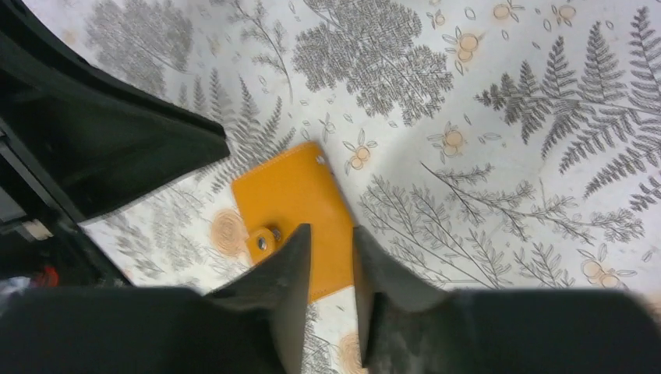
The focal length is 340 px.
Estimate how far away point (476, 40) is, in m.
0.207
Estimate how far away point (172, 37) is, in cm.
30.7
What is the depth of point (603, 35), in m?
0.182
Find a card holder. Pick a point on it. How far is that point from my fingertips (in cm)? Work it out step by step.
Where the fingertips would meet: at (331, 232), depth ≈ 14.9 cm
Card holder: at (288, 195), depth ≈ 24.3 cm
Ahead = object depth - fingertip depth = 24.3 - 14.9 = 9.4 cm
Right of the fingertips ≈ -3.2 cm
Down from the fingertips ≈ -1.5 cm
Straight-line distance = sqrt(ahead^2 + right^2 + down^2) = sqrt(9.4^2 + (-3.2)^2 + (-1.5)^2) = 10.0 cm
